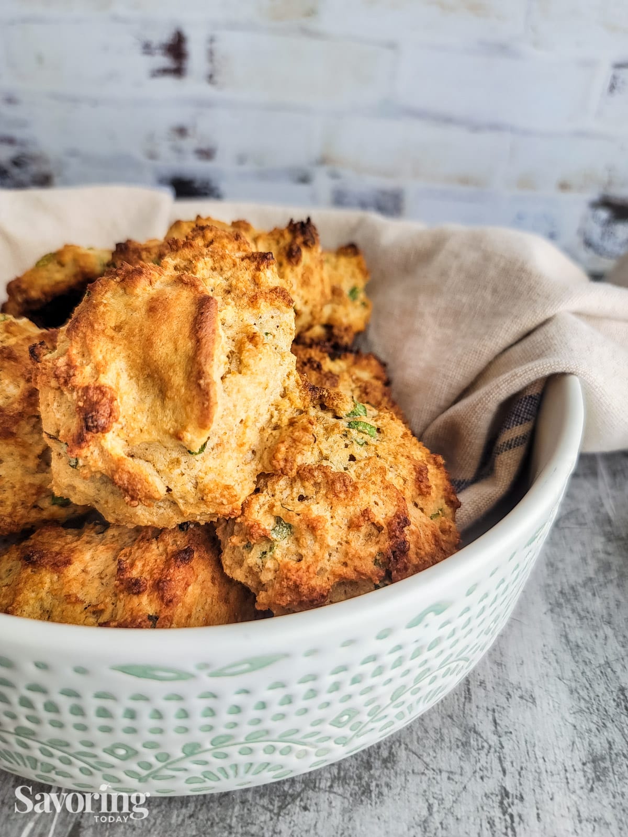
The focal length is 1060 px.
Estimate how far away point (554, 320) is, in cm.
33.7
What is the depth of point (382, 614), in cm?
23.1
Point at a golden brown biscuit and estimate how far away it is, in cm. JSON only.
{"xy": [171, 387], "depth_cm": 24.5}
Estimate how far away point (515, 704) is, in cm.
30.1
